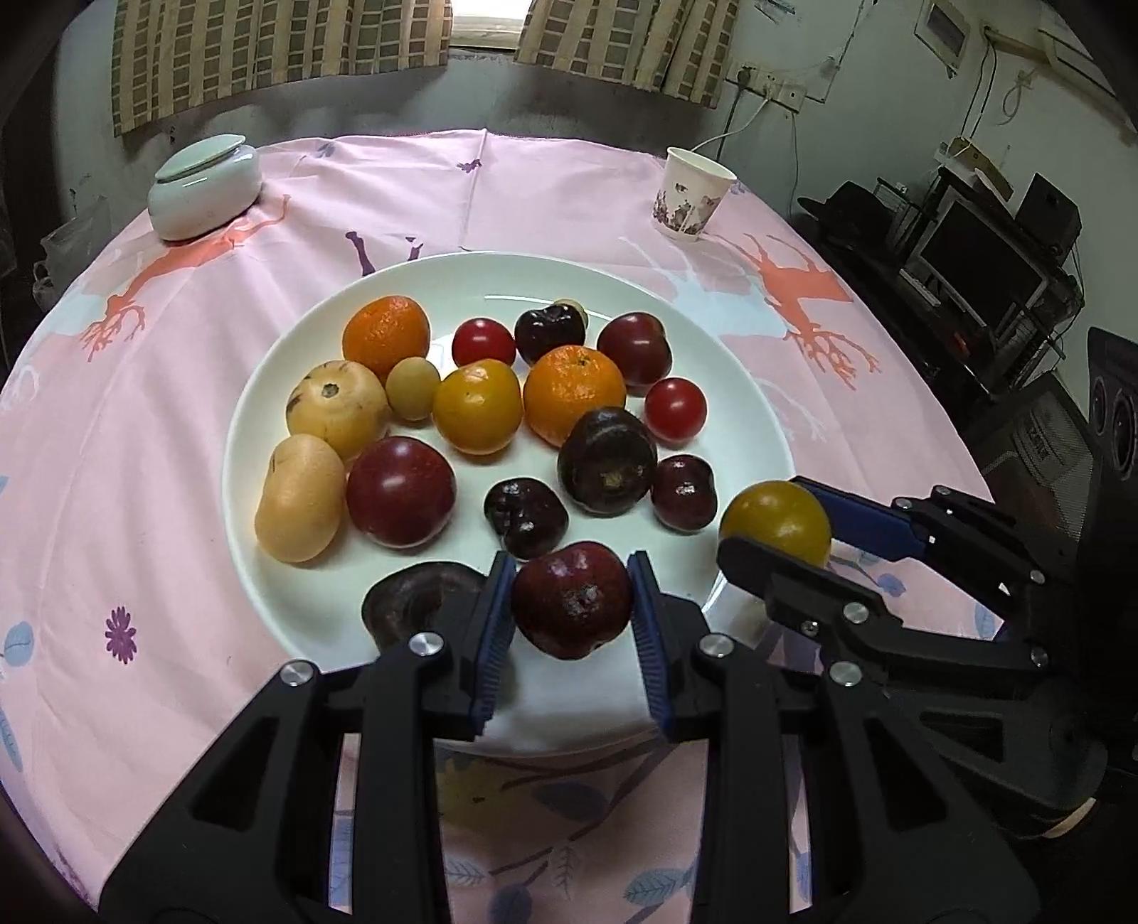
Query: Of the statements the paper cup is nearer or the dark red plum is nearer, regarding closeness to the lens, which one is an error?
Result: the paper cup is nearer
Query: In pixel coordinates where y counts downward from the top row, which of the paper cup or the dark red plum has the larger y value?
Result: the dark red plum
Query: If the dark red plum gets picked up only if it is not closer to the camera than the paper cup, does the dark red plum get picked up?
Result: no
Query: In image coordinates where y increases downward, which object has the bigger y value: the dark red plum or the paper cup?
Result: the dark red plum
